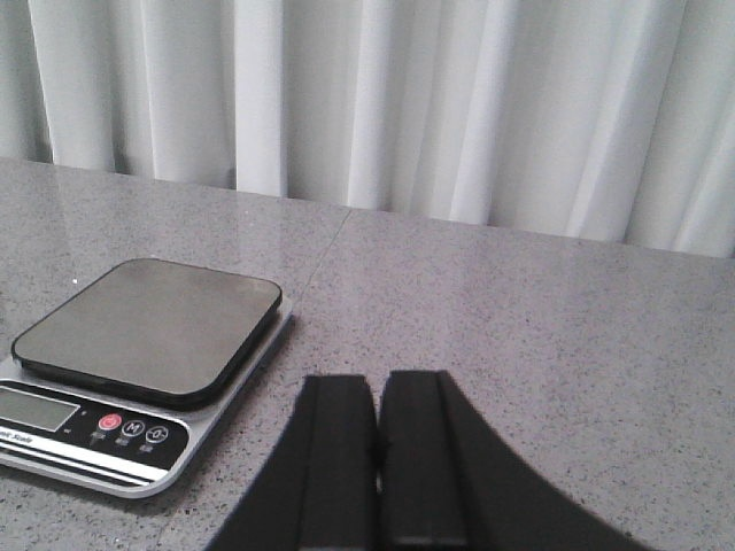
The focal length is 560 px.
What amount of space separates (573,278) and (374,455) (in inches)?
21.42

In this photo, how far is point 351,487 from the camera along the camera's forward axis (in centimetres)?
7.6

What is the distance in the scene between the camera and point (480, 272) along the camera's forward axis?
1.914 ft

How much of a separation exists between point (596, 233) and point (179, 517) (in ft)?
1.856

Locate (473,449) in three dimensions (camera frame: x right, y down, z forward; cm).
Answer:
(1.6, 2.7, 8.2)

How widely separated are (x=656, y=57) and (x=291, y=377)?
1.666 ft

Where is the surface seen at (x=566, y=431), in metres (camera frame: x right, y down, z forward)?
(0.137, 0.114, 0.384)

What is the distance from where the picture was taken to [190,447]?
0.314m

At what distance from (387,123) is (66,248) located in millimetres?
372

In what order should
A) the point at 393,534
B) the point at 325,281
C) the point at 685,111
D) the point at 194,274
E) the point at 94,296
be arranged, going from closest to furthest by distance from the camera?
1. the point at 393,534
2. the point at 94,296
3. the point at 194,274
4. the point at 325,281
5. the point at 685,111

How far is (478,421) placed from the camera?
3.54 inches

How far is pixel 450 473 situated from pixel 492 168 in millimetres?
625

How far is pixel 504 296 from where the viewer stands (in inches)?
21.28

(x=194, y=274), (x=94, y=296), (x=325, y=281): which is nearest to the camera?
(x=94, y=296)

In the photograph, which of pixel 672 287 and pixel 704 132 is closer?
pixel 672 287

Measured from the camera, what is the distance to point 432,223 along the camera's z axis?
2.261ft

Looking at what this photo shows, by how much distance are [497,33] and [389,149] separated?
0.583 feet

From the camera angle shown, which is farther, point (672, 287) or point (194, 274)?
point (672, 287)

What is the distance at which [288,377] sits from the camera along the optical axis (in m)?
0.408

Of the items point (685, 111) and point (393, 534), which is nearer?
point (393, 534)

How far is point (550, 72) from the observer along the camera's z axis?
2.111 feet

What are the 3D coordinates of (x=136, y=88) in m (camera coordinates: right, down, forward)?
(-0.291, -0.222, 0.729)

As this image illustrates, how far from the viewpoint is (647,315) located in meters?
0.533
